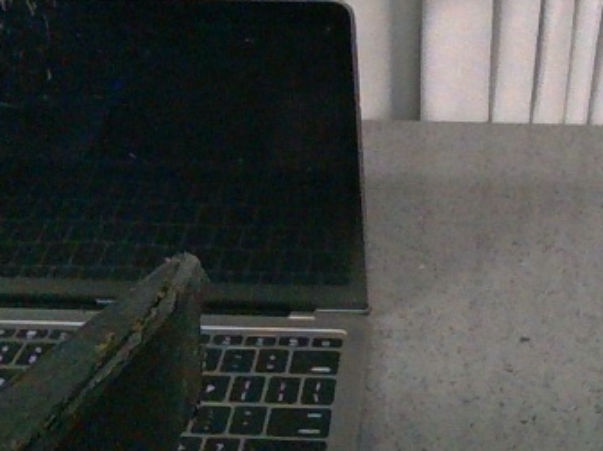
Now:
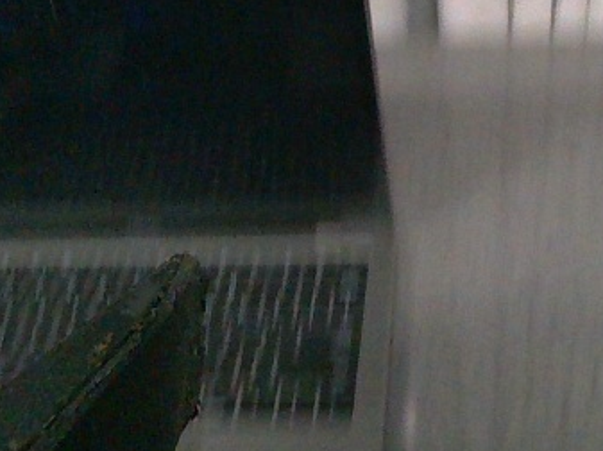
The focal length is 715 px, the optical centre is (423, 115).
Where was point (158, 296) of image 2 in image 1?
on the gripper
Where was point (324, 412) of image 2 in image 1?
out of view
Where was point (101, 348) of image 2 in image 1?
on the gripper
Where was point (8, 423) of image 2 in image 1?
on the gripper
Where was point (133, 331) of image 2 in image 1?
on the gripper
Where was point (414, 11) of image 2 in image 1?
[397, 97]
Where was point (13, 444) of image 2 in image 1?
on the gripper
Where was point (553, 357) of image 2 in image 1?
out of view
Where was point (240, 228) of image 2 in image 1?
[210, 306]
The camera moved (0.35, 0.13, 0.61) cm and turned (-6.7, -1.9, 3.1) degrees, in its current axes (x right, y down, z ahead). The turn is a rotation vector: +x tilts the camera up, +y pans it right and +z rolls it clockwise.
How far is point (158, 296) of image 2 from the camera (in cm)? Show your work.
In image 1: it moves with the camera, so can't triangulate
Estimated depth ~ 8.5 cm
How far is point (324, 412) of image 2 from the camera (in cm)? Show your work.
In image 1: out of view, so can't triangulate
Estimated depth ~ 33.6 cm
